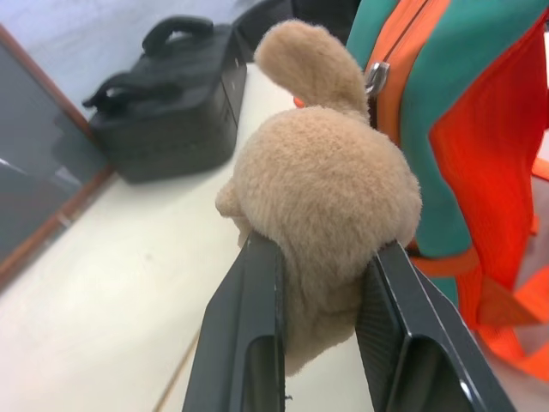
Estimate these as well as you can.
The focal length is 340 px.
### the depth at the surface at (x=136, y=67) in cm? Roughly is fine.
69 cm

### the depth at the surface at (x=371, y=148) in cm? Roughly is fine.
8 cm

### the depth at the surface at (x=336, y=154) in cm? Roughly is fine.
8 cm

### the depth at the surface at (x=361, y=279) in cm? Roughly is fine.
7 cm

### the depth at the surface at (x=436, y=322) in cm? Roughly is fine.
6 cm

